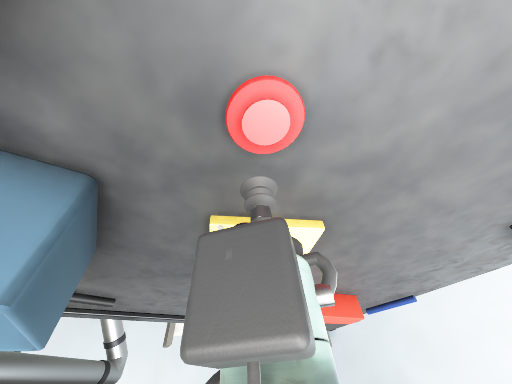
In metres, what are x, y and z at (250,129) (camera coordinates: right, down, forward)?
(-0.004, -0.047, 0.153)

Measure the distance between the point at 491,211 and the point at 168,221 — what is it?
16.37 inches

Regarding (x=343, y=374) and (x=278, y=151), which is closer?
(x=278, y=151)

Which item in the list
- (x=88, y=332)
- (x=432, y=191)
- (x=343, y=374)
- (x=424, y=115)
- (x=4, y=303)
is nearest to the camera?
(x=4, y=303)

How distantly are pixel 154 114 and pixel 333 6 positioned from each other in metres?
0.132

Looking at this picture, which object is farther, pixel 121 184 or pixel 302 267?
pixel 121 184

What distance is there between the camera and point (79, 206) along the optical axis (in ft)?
0.549

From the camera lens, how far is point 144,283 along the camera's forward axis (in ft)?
1.206

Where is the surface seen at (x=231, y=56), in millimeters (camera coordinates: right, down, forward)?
(-15, -85, 128)

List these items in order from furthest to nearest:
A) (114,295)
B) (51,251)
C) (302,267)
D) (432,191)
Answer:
(114,295), (432,191), (51,251), (302,267)

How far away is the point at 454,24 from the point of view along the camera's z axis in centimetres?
12.4

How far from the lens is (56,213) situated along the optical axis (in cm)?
15.2

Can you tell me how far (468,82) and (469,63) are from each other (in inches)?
0.59

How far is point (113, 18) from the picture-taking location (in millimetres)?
112

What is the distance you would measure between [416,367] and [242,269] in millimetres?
1412

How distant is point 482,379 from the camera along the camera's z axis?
2.550ft

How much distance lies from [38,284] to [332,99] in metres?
0.244

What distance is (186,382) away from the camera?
4.664 feet

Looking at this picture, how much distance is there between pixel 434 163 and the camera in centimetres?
20.3

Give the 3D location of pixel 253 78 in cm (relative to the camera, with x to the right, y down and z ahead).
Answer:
(-0.2, -7.6, 13.7)

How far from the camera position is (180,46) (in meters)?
0.123

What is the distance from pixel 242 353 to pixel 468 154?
0.268m

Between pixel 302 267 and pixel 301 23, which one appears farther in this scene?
pixel 301 23
